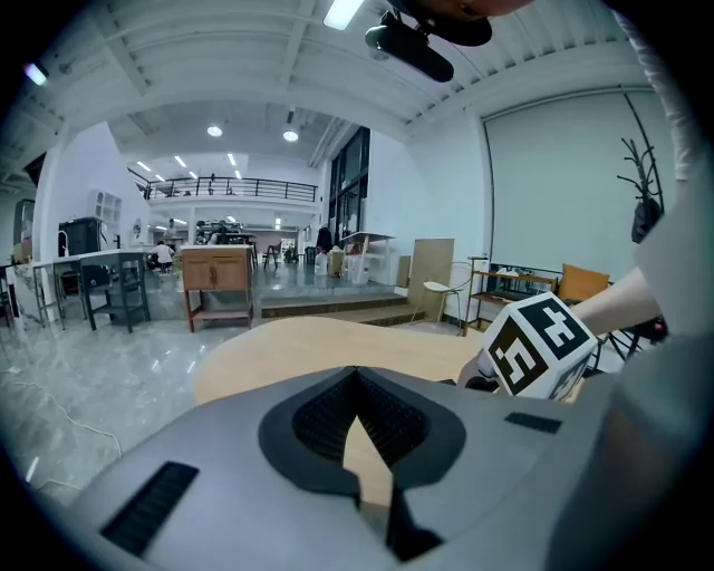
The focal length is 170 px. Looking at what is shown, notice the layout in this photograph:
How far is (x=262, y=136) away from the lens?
3.83m

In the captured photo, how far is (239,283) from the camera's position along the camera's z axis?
1291mm

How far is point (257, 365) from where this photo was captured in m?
0.33

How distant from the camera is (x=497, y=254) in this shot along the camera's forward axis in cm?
148.9

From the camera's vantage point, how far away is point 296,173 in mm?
4700

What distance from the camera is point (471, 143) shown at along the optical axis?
1372 millimetres

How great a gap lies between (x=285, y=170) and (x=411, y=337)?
598.8 cm

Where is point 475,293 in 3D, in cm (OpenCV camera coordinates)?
(117.3, 10.0, 143.1)

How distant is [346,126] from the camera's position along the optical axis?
12.780 feet

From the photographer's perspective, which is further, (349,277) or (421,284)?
(349,277)

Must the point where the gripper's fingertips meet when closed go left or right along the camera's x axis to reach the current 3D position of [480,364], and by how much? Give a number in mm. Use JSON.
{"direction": "right", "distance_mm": 141}

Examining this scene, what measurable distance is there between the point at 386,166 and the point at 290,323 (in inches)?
129.60

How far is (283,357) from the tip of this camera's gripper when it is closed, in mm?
340

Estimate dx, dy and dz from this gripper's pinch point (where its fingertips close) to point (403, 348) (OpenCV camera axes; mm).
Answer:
(131, 132, 343)

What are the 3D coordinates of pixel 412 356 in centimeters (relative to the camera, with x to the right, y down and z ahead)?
(15.1, 19.1, 40.9)

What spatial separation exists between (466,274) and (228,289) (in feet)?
7.73

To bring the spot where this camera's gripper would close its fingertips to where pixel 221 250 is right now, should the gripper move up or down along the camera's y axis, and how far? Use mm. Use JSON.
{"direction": "up", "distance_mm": 329}

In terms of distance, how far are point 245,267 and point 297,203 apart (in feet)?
14.58

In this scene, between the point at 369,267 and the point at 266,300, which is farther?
the point at 369,267

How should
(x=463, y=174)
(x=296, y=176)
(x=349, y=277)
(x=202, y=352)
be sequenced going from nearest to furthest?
(x=202, y=352) → (x=463, y=174) → (x=349, y=277) → (x=296, y=176)

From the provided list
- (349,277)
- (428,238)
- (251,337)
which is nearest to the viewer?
(251,337)

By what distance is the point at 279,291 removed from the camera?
185.5 cm

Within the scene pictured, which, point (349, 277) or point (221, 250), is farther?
point (349, 277)

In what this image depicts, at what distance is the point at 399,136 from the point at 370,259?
6.672ft

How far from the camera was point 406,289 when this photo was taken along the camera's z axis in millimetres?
2386

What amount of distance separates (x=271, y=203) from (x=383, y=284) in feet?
14.41

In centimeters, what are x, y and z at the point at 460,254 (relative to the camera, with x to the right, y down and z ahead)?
(119.8, -32.6, 172.2)
